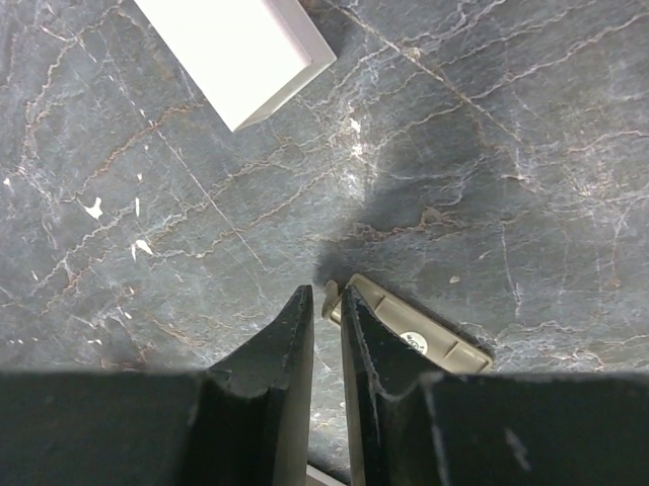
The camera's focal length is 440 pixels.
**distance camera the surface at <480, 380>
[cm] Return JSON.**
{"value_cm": 3.4}

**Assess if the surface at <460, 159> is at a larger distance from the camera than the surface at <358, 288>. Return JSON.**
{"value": false}

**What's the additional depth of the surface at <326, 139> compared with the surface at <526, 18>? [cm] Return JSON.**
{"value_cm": 3.0}

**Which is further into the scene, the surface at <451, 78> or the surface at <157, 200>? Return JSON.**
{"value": "surface at <157, 200>"}

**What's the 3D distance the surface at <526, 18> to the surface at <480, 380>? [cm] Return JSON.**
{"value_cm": 10.3}

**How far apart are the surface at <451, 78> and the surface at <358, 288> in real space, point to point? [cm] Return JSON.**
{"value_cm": 7.4}

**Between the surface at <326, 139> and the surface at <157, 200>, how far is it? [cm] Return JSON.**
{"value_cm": 7.3}

